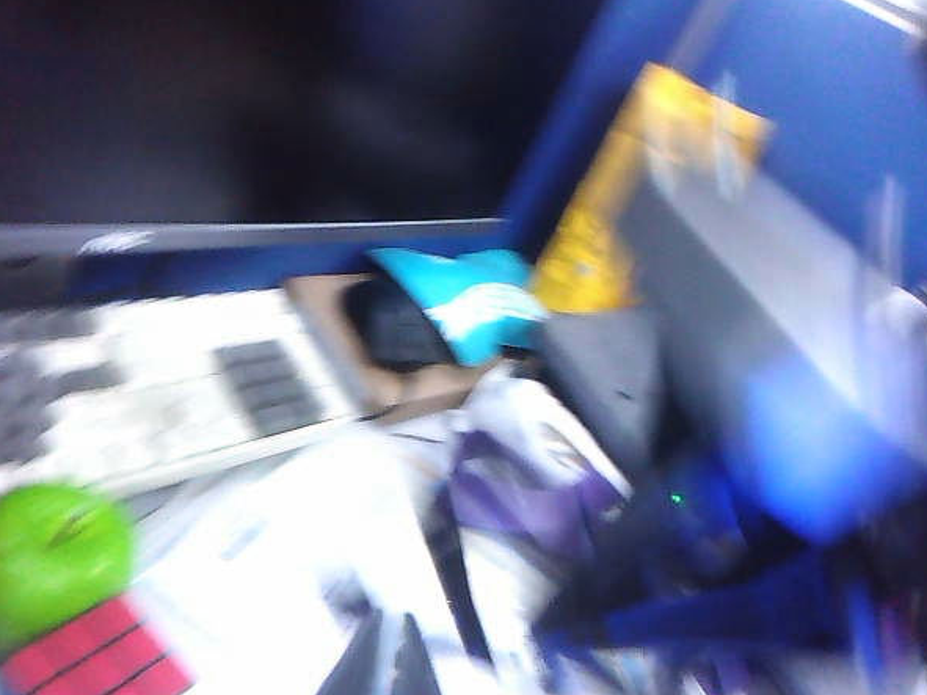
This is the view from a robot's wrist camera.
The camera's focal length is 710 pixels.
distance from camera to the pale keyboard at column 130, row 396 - 45cm
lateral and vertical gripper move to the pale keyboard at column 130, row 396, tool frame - left 20cm, then down 17cm
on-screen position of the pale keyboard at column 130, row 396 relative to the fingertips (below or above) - above
